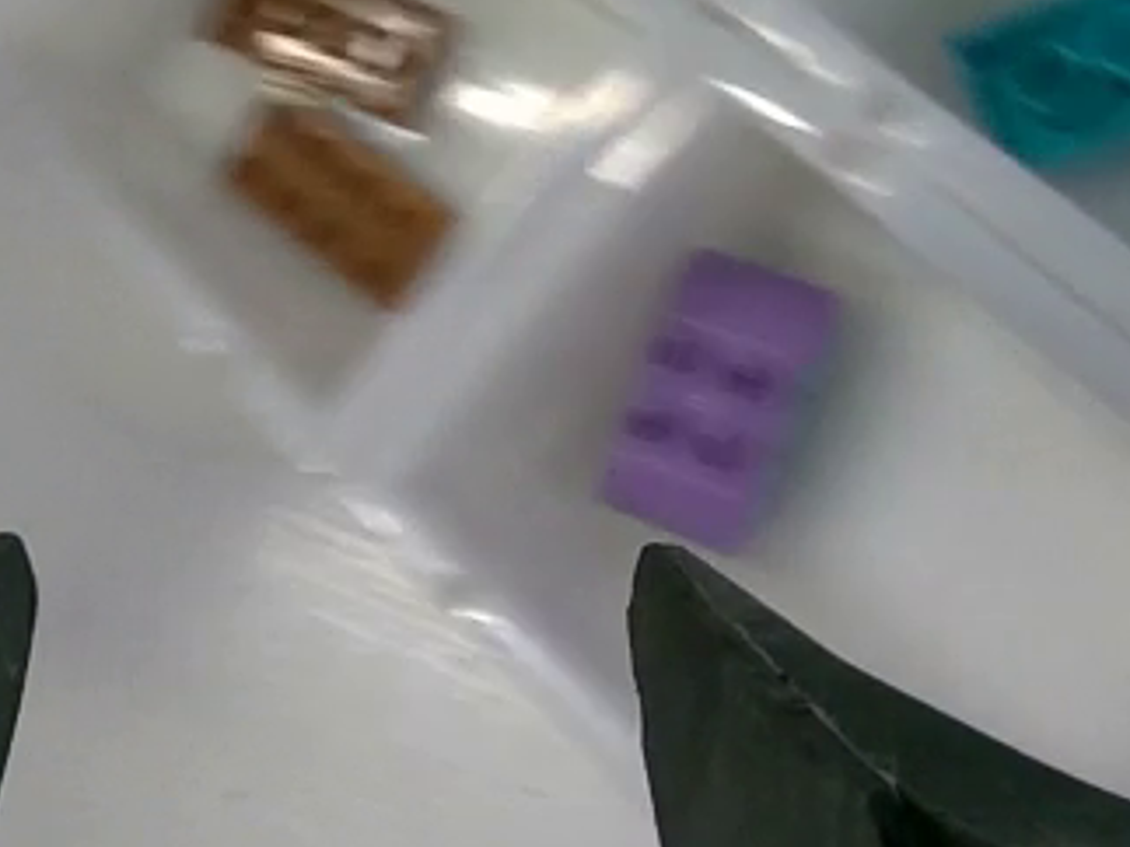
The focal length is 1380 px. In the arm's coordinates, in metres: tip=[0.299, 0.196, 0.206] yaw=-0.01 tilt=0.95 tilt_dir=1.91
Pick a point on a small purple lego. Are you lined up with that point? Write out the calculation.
Small purple lego: pixel (746, 334)
Where the gripper would land if lowered straight down: (678, 481)
Offset right in the picture ≈ 0.014 m
Offset up in the picture ≈ 0.030 m
Picture right, in the arm's axes = (cos(yaw), sin(yaw)) = (cos(-0.01), sin(-0.01)) = (1.000, -0.010)
Picture up, in the arm's axes = (-sin(yaw), cos(yaw)) = (0.010, 1.000)
Move = offset right · picture right + offset up · picture up = 0.014 · (1.000, -0.010) + 0.030 · (0.010, 1.000) = (0.014, 0.030) m
New position = tip + move = (0.299, 0.196) + (0.014, 0.030) = (0.313, 0.226) m
Distance to move = √(0.014² + 0.030²) = 0.033 m
Lined up (within 0.02 m)? 0.033 ≥ 0.02, so no
